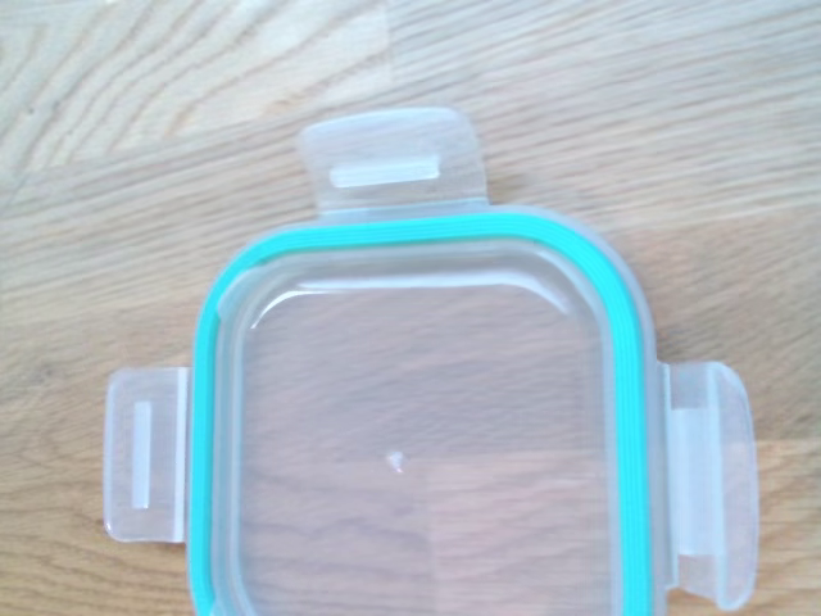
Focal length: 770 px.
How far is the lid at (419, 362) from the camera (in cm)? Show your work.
Real size ≈ 12.5 cm
Edge pixels: (195, 362), (656, 362)
Size in the image = 656 - 195 = 461 px
Depth = focal length · real size / size in the image = 770 · 12.5 / 461 = 20.9 cm
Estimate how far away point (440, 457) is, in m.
0.200
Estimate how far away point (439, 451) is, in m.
0.200
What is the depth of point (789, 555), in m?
0.170
